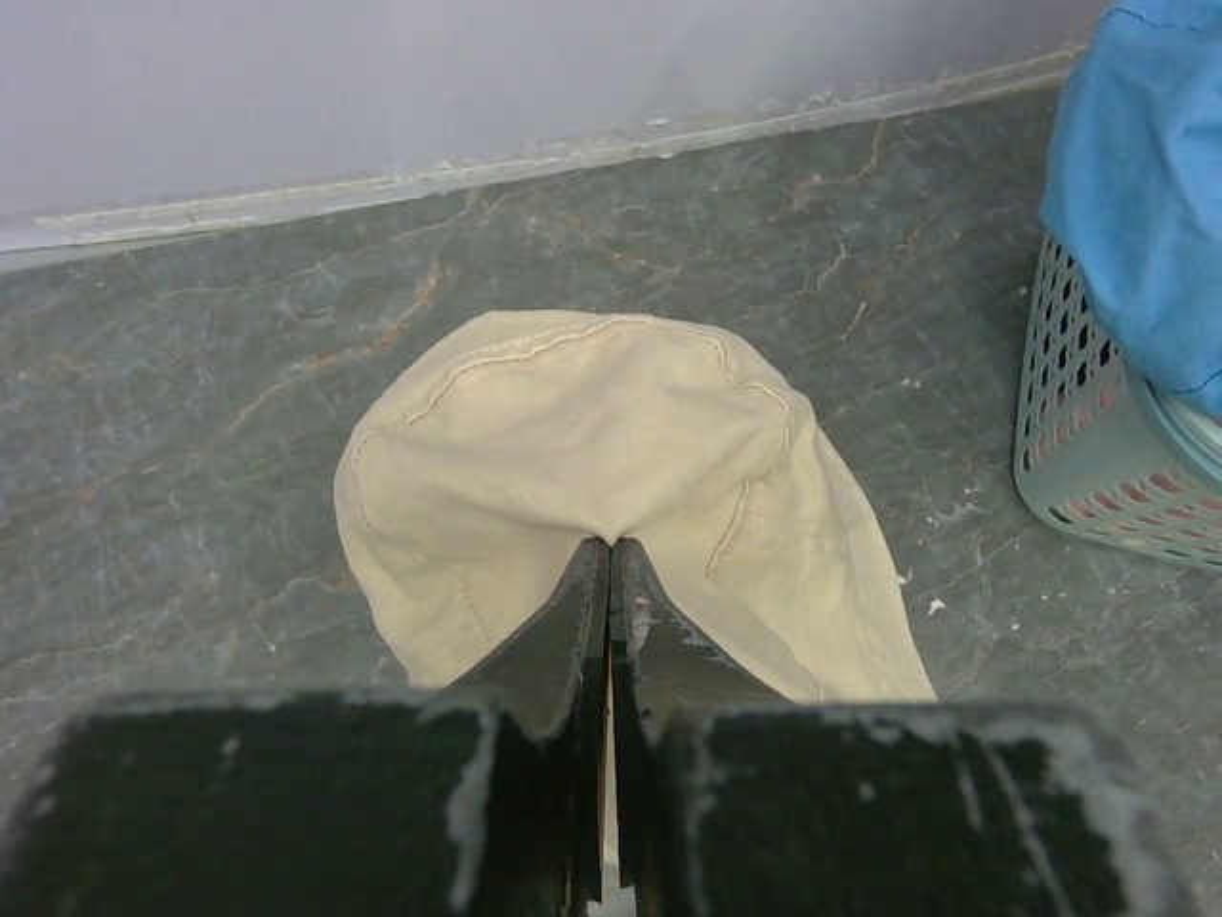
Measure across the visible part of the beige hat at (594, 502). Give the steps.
Actual size ≈ 12.2 cm
Edges: (336, 493), (872, 513)
Size in pixels = √((872 - 336)² + (513 - 493)²) = 536 px
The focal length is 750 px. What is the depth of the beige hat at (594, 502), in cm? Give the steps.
Depth = focal length · actual size / size in pixels = 750 · 12.2 / 536 = 17.1 cm
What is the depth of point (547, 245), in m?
0.52
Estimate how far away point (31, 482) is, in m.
0.47
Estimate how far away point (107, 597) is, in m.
0.45
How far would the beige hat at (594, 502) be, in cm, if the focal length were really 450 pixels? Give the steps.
Depth = focal length · actual size / size in pixels = 450 · 12.2 / 536 = 10.2 cm
